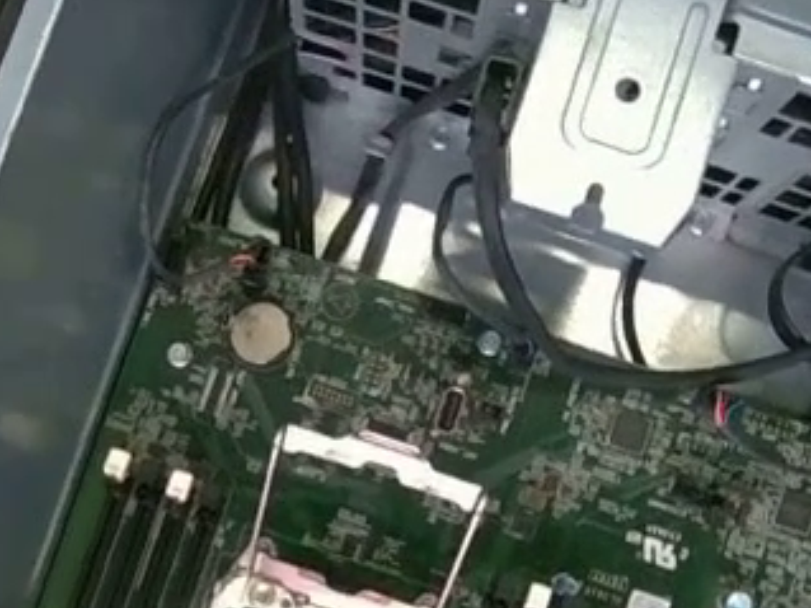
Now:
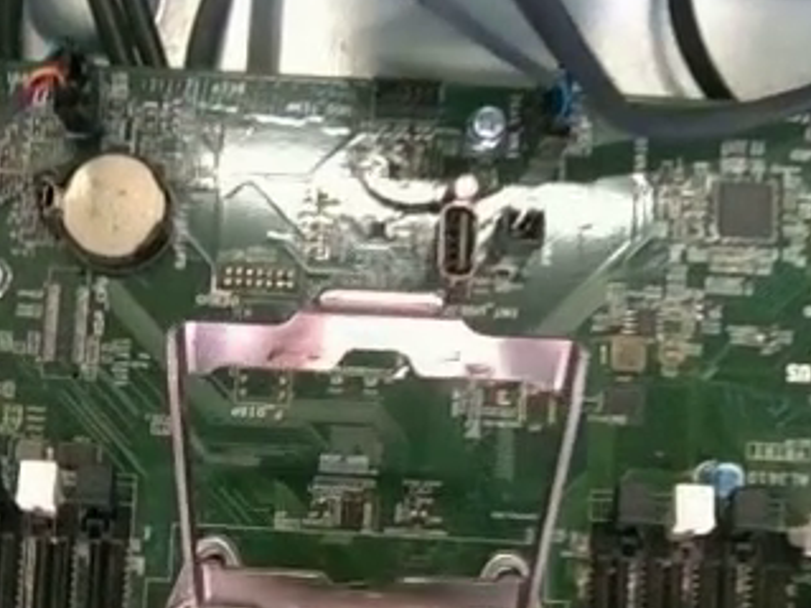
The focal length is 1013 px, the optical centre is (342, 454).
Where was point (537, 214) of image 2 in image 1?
[500, 408]
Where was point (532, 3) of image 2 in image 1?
[515, 305]
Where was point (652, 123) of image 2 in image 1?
[587, 370]
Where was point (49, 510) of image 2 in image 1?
[181, 499]
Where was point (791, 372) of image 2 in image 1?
[629, 535]
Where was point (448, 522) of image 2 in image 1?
[403, 567]
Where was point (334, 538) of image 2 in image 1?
[334, 557]
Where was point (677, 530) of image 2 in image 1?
[526, 607]
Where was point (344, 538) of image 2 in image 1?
[340, 559]
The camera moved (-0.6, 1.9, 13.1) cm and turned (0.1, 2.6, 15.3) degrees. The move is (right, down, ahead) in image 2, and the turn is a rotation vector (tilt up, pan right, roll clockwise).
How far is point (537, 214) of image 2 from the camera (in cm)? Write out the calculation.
Same point in image 1: (500, 408)
Lens distortion: small
Without the rotation = (500, 408) rotated by (-0.1, -2.6, -15.3) degrees = (436, 376)
Disparity in y = 376 - 214 = 162 px
Pixels from centre = 376 - 454 = -78 px
Depth = (focal length * move down - pixels from centre * move ahead) / disparity = (1013 * 1.9 - (-78) * 13.1) / 162 = (1924.7 - (-1021.8)) / 162 = 2946.5 / 162 = 18.2 cm
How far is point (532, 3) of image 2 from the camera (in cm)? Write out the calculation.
Same point in image 1: (515, 305)
Lens distortion: small
Without the rotation = (515, 305) rotated by (-0.1, -2.6, -15.3) degrees = (424, 274)
Disparity in y = 274 - 3 = 271 px
Pixels from centre = 274 - 454 = -180 px
Depth = (focal length * move down - pixels from centre * move ahead) / disparity = (1013 * 1.9 - (-180) * 13.1) / 271 = (1924.7 - (-2358)) / 271 = 4282.7 / 271 = 15.8 cm
